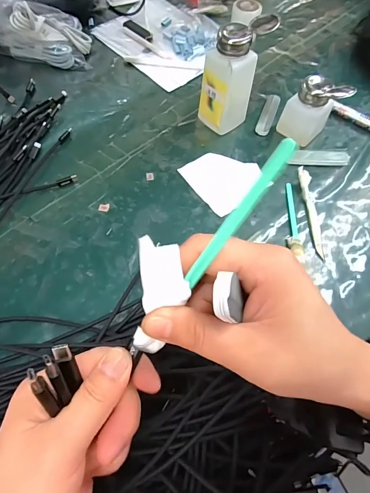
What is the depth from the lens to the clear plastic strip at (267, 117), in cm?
47.2
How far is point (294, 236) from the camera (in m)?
0.380
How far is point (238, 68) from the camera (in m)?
0.385
